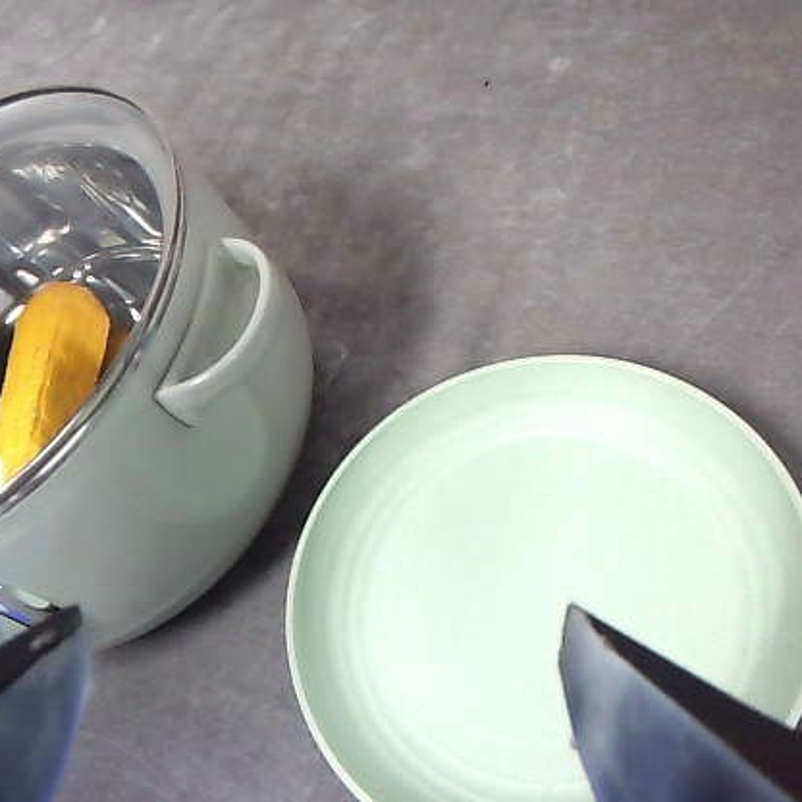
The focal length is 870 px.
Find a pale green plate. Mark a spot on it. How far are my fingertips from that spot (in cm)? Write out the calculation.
Where the fingertips would meet: at (325, 627), depth ≈ 13.4 cm
Pale green plate: at (538, 482), depth ≈ 36.8 cm
Forward = object depth − fingertip depth = 36.8 − 13.4 = 23.4 cm
Right of the fingertips ≈ 9.0 cm
Down from the fingertips ≈ -1.6 cm
Total distance = √(forward² + right² + down²) = √(23.4² + 9.0² + (-1.6)²) = 25.1 cm
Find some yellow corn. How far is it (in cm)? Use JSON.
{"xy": [60, 342], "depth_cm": 42.1}
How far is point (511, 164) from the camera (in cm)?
45.9
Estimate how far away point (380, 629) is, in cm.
37.2
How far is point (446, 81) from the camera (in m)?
0.51
